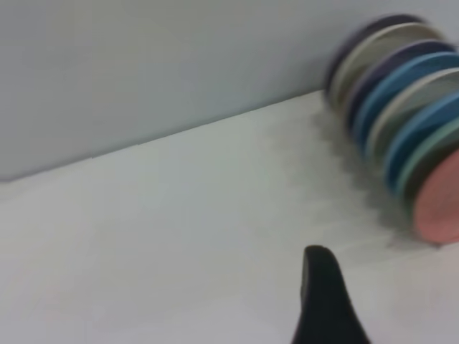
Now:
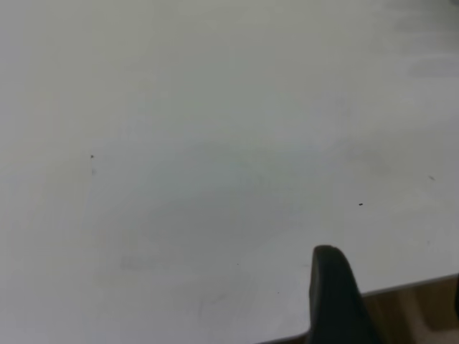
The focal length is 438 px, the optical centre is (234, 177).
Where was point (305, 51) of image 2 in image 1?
[237, 259]
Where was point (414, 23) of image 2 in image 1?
[327, 215]
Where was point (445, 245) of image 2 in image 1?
out of view
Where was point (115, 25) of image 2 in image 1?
[50, 264]
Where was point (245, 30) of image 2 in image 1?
[179, 246]
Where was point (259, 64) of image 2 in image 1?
[197, 281]
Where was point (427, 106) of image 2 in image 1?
[356, 301]
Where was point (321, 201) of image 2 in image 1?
out of view
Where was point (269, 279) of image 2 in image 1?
out of view
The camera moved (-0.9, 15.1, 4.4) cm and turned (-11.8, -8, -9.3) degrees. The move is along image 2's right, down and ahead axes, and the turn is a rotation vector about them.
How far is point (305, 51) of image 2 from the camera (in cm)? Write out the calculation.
Same point in image 1: (237, 259)
Lens distortion: small
Corrected for the turn = (237, 259) rotated by (11.8, 8, 9.3) degrees = (292, 173)
Shift in y = 173 - 51 = 122 px
Pixels from centre = 173 - 177 = -4 px
Depth = (focal length × move down - pixels from centre × move ahead) / shift = (438 × 15.1 - (-4) × 4.4) / 122 = (6613.8 - (-17.6)) / 122 = 6631.4 / 122 = 54.4 cm
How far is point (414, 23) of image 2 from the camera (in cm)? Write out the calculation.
Same point in image 1: (327, 215)
Lens distortion: small
Corrected for the turn = (327, 215) rotated by (11.8, 8, 9.3) degrees = (393, 145)
Shift in y = 145 - 23 = 122 px
Pixels from centre = 145 - 177 = -32 px
Depth = (focal length × move down - pixels from centre × move ahead) / shift = (438 × 15.1 - (-32) × 4.4) / 122 = (6613.8 - (-140.8)) / 122 = 6754.6 / 122 = 55.4 cm
